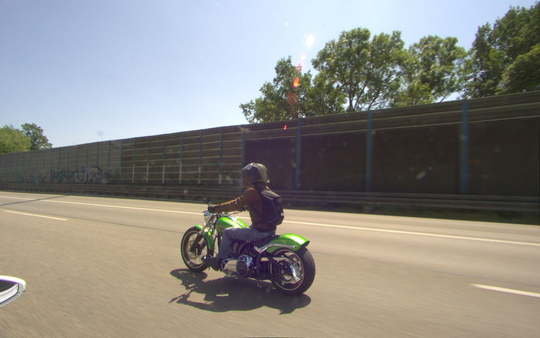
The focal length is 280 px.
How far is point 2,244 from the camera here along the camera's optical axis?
6170 millimetres

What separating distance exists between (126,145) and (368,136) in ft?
69.6

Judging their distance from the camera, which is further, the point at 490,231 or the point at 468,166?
the point at 468,166

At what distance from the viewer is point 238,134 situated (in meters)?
18.6

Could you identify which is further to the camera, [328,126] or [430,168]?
[328,126]

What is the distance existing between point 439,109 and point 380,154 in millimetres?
3174

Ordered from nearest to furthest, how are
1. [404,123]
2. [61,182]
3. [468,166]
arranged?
[468,166], [404,123], [61,182]

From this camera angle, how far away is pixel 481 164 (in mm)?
11693

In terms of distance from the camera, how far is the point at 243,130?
724 inches

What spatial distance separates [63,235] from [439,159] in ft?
46.8

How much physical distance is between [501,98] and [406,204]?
18.8 ft

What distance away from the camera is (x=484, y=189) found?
11.6 m

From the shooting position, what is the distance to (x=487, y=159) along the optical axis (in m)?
11.6

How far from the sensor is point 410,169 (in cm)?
1307

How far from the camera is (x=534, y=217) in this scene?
35.0 feet

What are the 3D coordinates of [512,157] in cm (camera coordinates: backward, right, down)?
(-1117, 981, -66)

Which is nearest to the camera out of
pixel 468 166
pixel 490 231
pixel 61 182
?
pixel 490 231

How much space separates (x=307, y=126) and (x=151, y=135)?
46.6 ft

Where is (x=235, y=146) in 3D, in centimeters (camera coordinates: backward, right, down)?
(-1867, -237, -182)

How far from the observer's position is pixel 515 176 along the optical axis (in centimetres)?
1112

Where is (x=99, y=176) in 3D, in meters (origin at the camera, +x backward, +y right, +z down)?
(-27.29, -16.89, 0.25)

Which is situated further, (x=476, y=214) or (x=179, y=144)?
(x=179, y=144)

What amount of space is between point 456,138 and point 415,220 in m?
4.71
